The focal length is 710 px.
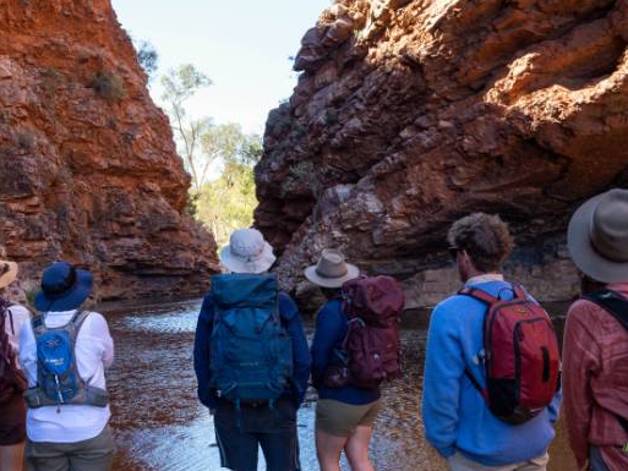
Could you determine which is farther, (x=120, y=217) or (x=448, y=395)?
(x=120, y=217)

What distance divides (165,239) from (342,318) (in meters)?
29.6

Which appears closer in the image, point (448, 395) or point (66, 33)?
point (448, 395)

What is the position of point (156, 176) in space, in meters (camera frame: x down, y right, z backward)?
(-2.81, -7.70, -33.79)

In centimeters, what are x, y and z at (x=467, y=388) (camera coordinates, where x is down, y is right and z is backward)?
(60, 59, -283)

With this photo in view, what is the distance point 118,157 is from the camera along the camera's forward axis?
3232 cm

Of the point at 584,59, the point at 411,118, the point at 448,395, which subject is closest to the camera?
the point at 448,395

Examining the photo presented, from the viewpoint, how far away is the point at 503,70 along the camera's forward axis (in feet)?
71.1

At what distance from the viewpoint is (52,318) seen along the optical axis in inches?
127

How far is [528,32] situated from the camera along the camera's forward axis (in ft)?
69.6

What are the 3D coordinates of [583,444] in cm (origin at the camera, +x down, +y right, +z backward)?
(68, 86, -236)

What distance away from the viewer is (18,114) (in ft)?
91.3

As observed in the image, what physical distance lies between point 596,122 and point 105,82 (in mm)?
21781

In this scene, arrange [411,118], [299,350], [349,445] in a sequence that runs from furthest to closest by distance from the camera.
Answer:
[411,118] > [349,445] > [299,350]

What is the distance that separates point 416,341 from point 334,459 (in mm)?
11695

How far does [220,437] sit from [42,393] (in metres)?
0.89

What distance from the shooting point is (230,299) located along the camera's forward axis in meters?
3.35

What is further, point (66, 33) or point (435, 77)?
point (66, 33)

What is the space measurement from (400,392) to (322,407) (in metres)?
6.23

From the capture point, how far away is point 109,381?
11323 mm

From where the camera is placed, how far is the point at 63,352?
3.11 metres

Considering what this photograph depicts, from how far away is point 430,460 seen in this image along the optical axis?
21.5 ft

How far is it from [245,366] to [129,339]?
577 inches
